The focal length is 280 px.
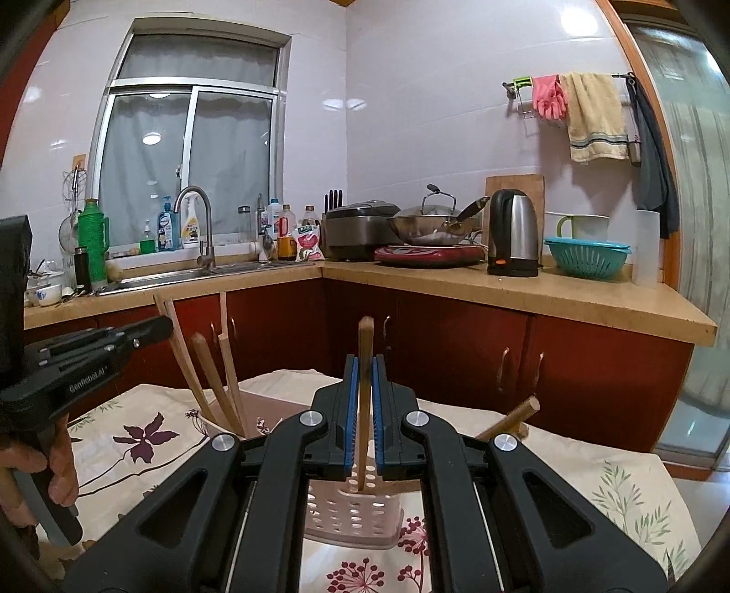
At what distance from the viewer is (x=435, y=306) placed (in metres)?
0.655

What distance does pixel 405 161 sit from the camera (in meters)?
1.336

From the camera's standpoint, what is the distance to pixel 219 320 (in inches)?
30.33

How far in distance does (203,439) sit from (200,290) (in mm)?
498

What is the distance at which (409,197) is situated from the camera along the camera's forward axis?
135.7cm

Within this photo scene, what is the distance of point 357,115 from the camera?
1.536 metres

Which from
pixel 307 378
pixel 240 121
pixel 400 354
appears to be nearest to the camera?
pixel 307 378

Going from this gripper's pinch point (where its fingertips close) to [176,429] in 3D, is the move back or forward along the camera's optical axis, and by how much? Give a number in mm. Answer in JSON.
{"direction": "forward", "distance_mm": 227}

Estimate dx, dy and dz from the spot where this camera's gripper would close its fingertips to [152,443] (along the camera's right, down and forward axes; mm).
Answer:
(-346, 204, 178)

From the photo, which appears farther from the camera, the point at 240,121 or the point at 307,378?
the point at 240,121

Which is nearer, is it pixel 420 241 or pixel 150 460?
pixel 150 460

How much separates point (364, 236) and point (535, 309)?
72.7cm

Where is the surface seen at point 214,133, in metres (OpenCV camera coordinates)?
(-0.888, -0.939, 1.279)

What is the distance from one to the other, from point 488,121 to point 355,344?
1067 millimetres

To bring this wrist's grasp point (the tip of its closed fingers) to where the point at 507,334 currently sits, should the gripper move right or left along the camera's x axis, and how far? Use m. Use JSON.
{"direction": "right", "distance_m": 0.287}

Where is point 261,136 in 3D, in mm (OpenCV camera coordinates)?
(-648, -982, 1472)

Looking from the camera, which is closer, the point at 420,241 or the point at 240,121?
the point at 420,241

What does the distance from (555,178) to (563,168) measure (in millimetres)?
54

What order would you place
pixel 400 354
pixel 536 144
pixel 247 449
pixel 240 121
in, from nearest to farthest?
pixel 247 449 < pixel 400 354 < pixel 536 144 < pixel 240 121

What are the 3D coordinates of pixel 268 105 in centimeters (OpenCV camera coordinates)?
(-63.0, -122.6, 144.8)

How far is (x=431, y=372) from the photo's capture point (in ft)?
2.251

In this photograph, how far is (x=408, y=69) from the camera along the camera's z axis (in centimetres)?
118.1

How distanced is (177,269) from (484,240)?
1355mm

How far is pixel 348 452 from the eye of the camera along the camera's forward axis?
69 millimetres

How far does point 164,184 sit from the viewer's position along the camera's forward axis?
1.142m

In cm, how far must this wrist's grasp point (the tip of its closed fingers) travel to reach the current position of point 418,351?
61.3

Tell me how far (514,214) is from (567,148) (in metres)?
0.521
